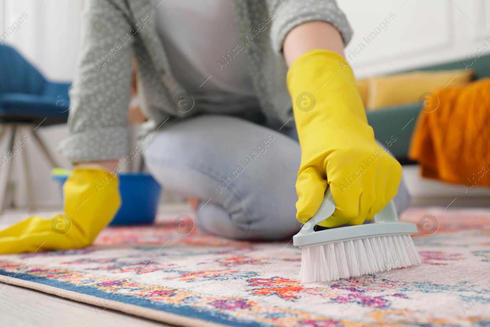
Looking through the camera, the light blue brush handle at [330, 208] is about 66.2 cm away.
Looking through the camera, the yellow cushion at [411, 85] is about 236.9 cm away.
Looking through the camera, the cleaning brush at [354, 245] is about 67.4 cm away.
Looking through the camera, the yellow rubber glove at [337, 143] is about 68.1 cm away.
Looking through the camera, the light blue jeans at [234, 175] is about 102.5 cm away.
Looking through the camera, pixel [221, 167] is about 104.0 cm away.
